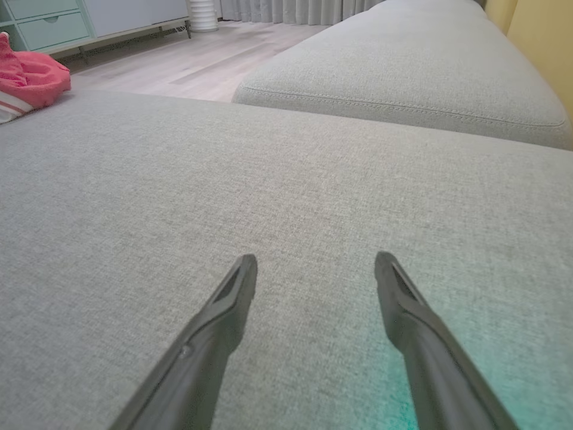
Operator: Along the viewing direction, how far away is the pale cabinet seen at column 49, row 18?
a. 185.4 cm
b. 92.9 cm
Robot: a
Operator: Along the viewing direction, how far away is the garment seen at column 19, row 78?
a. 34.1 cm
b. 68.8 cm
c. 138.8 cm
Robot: a
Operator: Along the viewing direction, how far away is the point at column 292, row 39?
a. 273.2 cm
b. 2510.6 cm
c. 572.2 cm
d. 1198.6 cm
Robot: a
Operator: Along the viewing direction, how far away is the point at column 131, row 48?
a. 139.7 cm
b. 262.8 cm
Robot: b
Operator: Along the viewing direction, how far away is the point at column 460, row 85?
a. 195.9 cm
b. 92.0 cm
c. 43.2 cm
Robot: c
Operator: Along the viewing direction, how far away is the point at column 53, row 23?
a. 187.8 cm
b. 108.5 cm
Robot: a
